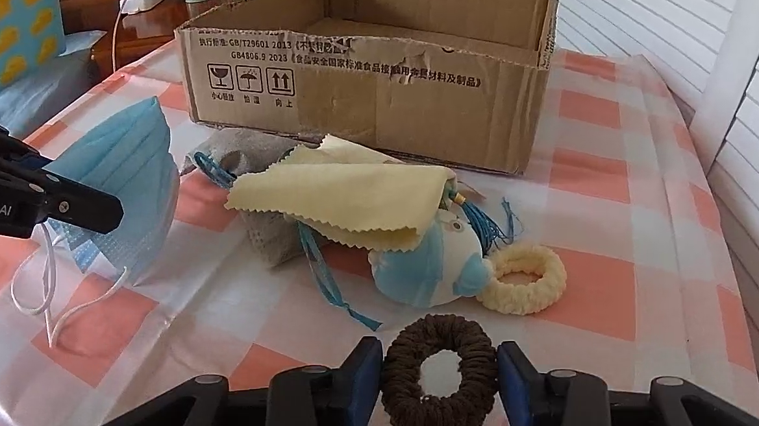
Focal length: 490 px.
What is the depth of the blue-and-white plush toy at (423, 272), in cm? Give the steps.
True size: about 4.6 cm
Edges: (386, 295), (478, 239)
Size in pixels = sqrt((478 - 386)^2 + (295 - 239)^2) = 108 px
Distance = focal length * true size / size in pixels = 490 * 4.6 / 108 = 20.9 cm
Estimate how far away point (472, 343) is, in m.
0.148
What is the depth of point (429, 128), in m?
0.287
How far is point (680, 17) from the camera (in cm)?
47.3
